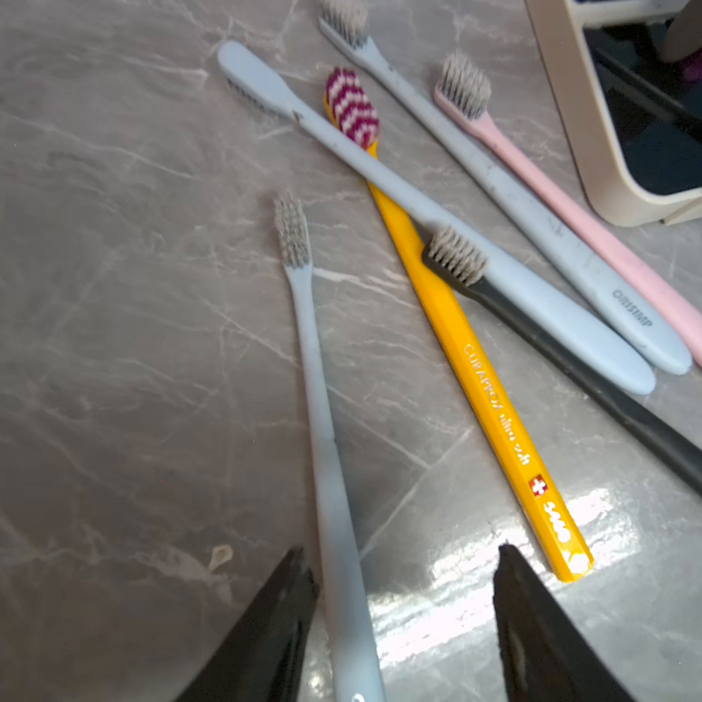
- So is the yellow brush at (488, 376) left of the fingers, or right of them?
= right
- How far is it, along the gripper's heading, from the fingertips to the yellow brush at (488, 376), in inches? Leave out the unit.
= 2.1
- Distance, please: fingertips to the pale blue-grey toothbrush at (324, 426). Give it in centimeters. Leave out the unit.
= 5.1
